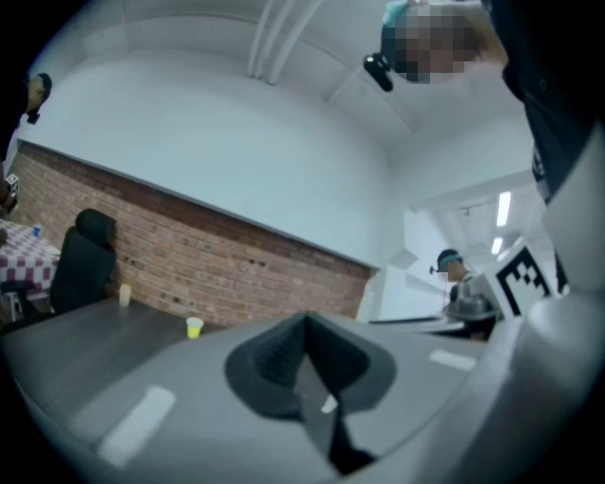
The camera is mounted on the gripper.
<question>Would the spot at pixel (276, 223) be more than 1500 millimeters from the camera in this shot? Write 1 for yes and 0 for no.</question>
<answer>0</answer>
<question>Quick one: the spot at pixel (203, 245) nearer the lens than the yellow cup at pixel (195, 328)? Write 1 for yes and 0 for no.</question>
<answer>0</answer>
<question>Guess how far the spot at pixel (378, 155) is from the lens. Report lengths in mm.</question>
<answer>Around 1515 millimeters.</answer>
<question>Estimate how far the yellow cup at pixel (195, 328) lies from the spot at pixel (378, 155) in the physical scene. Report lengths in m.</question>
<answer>I get 2.294 meters.</answer>
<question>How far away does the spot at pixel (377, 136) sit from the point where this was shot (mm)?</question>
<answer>The camera is 1506 millimeters from the spot at pixel (377, 136).</answer>
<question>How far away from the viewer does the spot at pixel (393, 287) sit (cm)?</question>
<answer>Depth: 122.1 centimeters.</answer>
